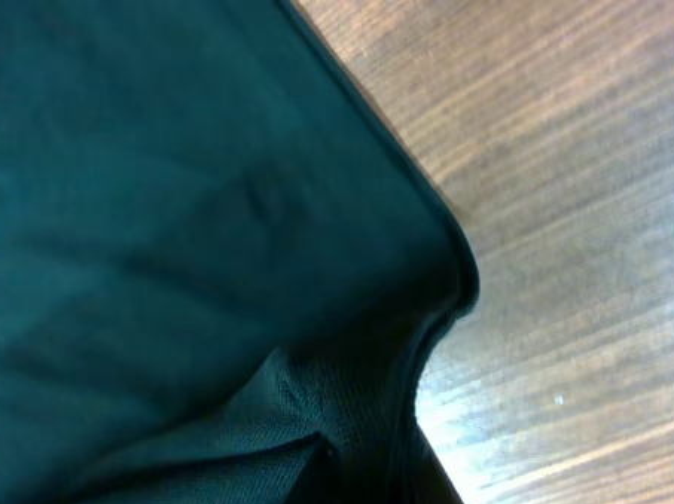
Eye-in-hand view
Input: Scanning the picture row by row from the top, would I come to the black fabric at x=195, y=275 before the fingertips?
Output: Yes.
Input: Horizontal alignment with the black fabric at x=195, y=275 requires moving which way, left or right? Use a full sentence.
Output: In the photo, the black fabric is found to the left of the gripper.
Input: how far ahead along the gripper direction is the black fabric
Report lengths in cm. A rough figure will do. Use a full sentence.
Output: The forward distance from the fingertips along the gripper's axis to the black fabric is 10 centimetres.
